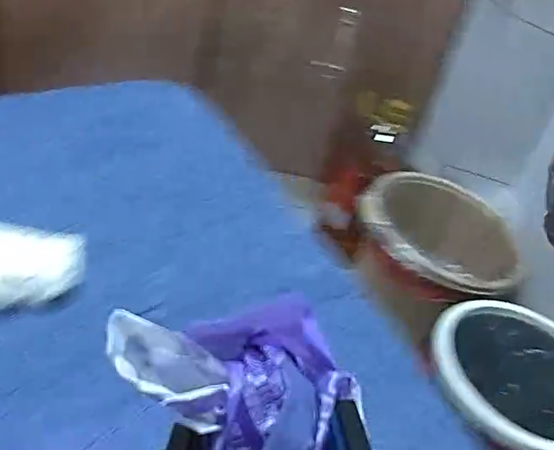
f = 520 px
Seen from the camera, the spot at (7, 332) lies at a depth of 25 centimetres.
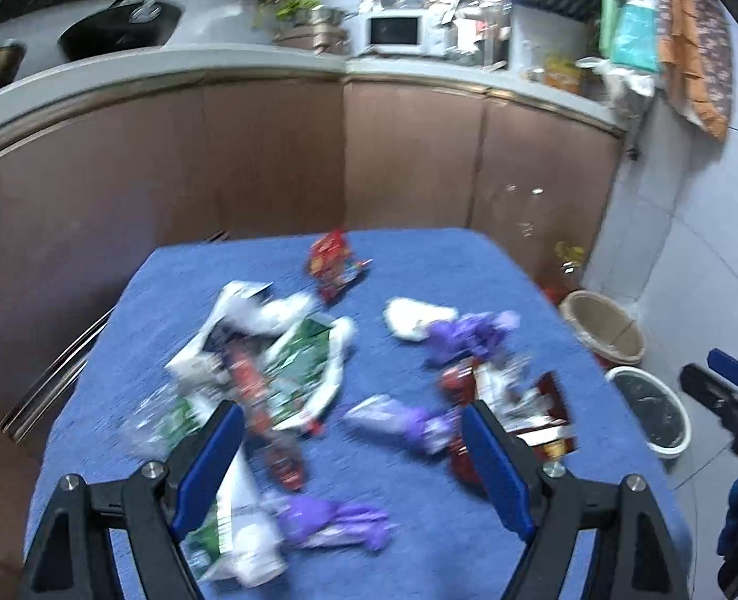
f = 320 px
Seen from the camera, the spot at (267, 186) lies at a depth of 72 centimetres.
